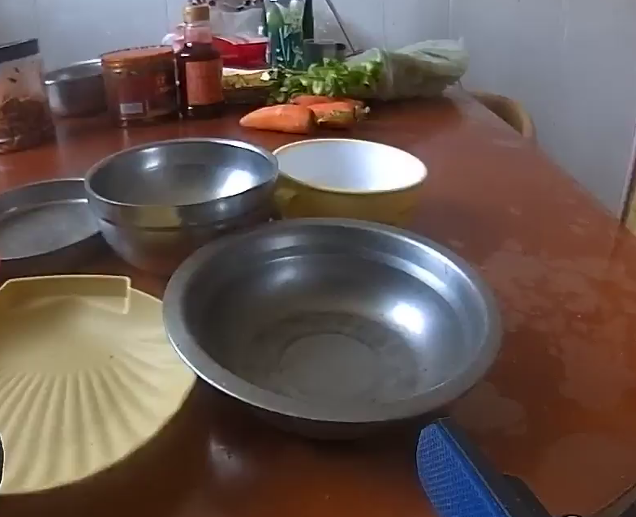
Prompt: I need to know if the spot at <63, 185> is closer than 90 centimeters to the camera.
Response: yep

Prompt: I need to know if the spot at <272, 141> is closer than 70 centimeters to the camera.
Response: yep

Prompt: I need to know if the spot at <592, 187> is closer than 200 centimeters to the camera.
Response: yep

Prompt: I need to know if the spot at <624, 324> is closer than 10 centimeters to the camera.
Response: nope

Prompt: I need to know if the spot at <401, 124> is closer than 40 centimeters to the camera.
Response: nope

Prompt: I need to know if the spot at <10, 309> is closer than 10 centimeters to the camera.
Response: nope

